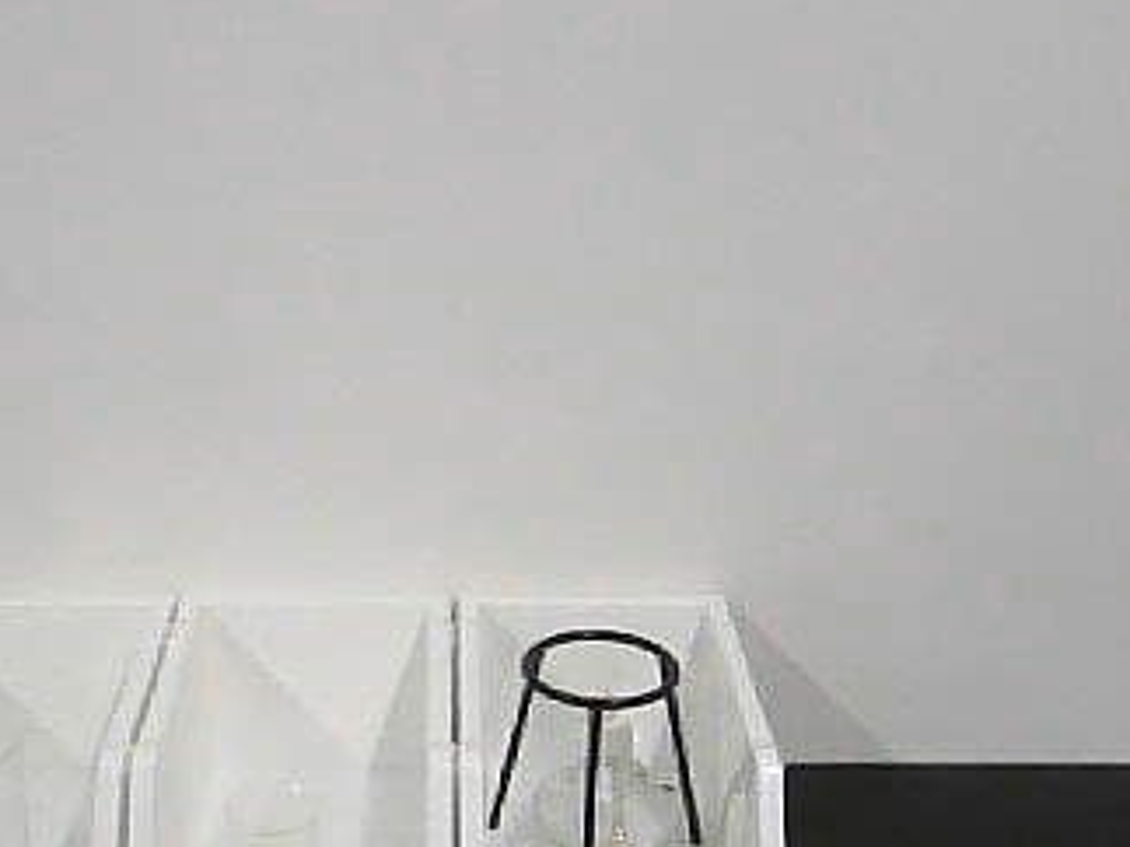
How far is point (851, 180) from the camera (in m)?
0.897
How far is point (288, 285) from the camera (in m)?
0.918
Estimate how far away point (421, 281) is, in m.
0.918
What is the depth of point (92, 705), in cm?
99.8
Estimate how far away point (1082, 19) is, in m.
0.870
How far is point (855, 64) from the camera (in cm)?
87.4
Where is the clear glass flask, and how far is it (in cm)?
(634, 810), 91.3 cm
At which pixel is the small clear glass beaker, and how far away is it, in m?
(274, 813), 0.972 m
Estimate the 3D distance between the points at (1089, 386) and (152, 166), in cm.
52.2
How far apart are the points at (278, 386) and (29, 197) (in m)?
0.161
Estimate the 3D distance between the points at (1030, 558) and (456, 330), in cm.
35.5
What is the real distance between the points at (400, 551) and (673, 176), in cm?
25.3
